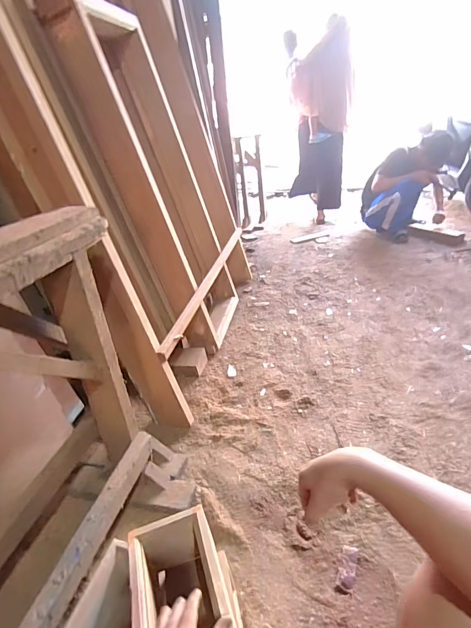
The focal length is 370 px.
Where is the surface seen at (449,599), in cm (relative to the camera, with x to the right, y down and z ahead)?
(22.3, 29.7, 36.9)

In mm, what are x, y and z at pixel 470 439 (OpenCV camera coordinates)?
(716, 387, 1114)

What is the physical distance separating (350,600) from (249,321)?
51.29 inches

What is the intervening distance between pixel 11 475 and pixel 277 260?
2.057 meters

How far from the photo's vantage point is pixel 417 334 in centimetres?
167.0

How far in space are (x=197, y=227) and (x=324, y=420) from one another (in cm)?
107.4

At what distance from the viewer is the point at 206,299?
2001 millimetres

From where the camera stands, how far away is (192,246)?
5.862 ft

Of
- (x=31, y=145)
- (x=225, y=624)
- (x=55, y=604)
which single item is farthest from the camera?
(x=31, y=145)

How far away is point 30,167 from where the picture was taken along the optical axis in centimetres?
86.6

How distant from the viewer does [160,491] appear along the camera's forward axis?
100.0cm

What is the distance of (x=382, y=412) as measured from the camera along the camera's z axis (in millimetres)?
1255

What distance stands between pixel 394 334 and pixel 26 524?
1.549m

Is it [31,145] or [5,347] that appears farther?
[5,347]

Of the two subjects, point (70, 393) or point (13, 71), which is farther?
point (70, 393)

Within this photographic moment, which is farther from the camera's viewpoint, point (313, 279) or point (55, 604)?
point (313, 279)

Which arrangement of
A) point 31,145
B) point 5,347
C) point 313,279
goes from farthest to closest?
1. point 313,279
2. point 5,347
3. point 31,145

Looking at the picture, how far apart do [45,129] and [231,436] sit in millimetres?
982

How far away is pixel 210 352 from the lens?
162.6cm

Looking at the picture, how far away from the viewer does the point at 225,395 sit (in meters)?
1.412

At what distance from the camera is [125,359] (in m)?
1.138

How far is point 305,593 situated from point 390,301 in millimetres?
1540

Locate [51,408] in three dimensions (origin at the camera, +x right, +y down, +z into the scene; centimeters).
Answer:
(-56.7, 29.2, 111.8)
